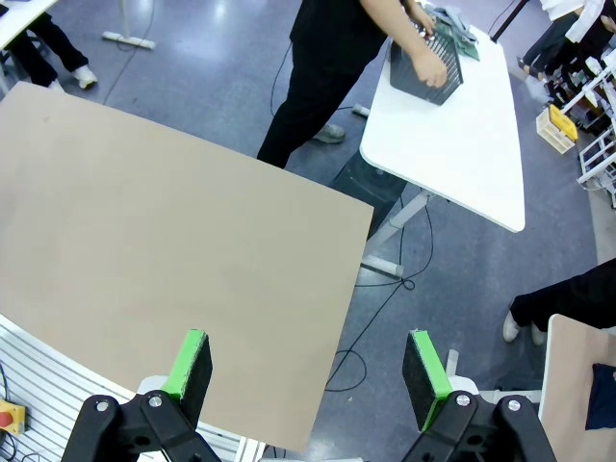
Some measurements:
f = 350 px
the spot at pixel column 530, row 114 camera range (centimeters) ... 279.0
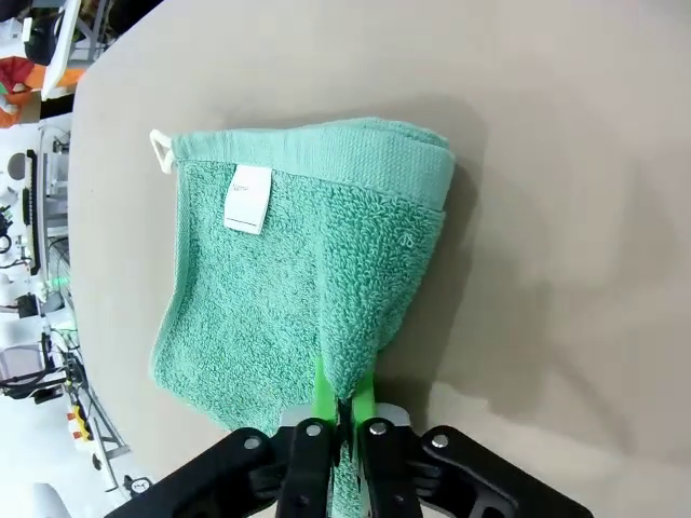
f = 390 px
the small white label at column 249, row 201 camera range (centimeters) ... 16.6
